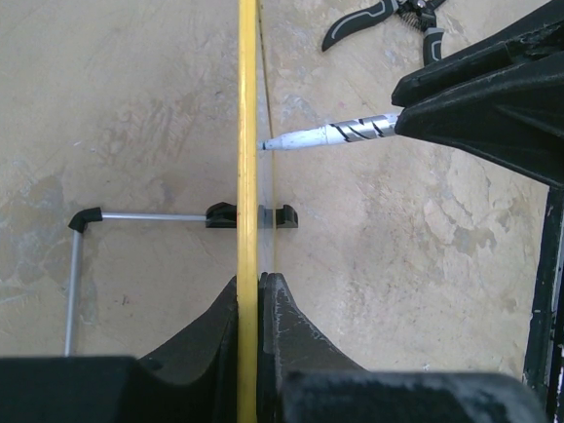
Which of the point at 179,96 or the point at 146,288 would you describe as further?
the point at 179,96

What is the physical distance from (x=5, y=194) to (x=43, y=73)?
0.102 meters

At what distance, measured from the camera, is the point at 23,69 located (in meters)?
0.328

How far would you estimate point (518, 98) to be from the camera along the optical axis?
0.484 feet

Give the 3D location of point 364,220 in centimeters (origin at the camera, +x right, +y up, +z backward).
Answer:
(7.3, -0.8, -37.0)

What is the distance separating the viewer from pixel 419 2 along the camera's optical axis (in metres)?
0.430

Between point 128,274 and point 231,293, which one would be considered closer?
point 231,293

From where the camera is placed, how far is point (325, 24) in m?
0.407

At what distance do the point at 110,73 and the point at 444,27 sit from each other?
34.0cm

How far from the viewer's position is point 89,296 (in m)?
0.302

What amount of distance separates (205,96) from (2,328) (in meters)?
0.232

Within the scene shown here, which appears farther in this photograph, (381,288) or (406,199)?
(406,199)

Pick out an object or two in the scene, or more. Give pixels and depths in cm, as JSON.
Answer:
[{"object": "marker", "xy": [330, 133], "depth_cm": 18.4}]

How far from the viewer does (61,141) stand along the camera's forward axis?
0.322 m

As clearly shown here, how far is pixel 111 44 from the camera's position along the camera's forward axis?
35.0cm

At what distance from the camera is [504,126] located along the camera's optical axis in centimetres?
16.0

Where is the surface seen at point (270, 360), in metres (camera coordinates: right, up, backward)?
(-0.002, -0.028, -0.079)

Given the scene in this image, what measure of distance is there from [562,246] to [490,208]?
0.089m
